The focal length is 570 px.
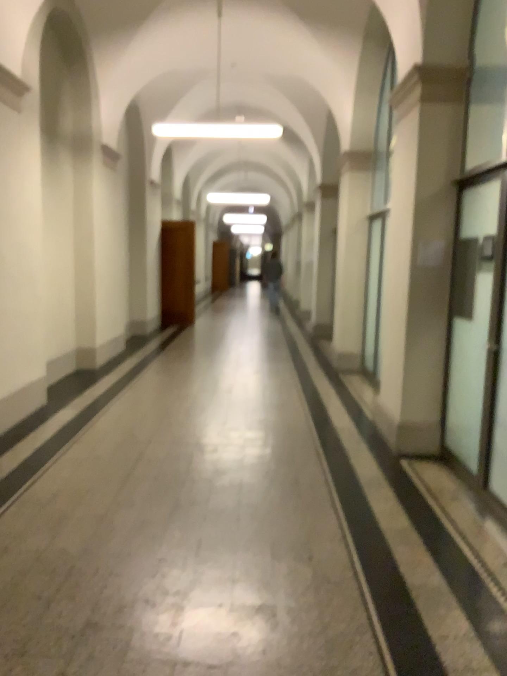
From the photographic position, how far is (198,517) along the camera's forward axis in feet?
11.1

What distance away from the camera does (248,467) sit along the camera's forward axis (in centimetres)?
422

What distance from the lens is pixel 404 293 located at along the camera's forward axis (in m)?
4.75

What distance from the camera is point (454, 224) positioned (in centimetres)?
464

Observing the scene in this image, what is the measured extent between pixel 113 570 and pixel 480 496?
7.83 ft

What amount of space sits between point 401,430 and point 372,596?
220 cm

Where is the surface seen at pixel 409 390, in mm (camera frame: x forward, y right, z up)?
(4684, 1265, -448)

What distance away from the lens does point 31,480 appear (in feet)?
12.7

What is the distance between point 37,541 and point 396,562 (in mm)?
1901

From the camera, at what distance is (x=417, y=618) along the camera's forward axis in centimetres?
250

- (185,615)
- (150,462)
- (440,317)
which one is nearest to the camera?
(185,615)

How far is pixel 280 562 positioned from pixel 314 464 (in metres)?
1.43

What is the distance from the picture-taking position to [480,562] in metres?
2.98

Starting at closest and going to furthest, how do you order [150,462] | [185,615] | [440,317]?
1. [185,615]
2. [150,462]
3. [440,317]

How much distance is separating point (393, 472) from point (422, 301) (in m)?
1.38

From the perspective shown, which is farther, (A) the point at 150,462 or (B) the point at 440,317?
(B) the point at 440,317

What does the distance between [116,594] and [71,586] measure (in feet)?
0.75

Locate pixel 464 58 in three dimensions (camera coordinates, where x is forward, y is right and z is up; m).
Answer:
(4.36, 1.60, 2.11)

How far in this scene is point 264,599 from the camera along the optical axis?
2.61 meters

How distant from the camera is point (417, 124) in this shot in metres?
4.47

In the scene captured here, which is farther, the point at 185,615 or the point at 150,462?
the point at 150,462

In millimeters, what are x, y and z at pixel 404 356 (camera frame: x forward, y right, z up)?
(4711, 1229, -168)

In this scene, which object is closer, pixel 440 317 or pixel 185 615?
pixel 185 615
